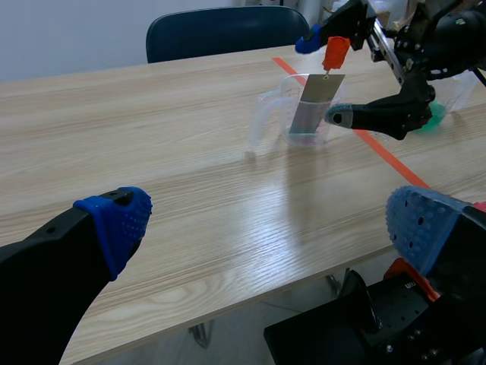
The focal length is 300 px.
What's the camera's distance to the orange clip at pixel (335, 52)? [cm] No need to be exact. Approximately 31 centimeters.
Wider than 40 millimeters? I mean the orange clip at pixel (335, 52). Nope.
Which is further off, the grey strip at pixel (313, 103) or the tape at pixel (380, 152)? The tape.
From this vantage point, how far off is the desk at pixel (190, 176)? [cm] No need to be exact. Approximately 42 centimeters.
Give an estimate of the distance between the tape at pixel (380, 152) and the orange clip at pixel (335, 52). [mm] Approximately 209 millimeters.
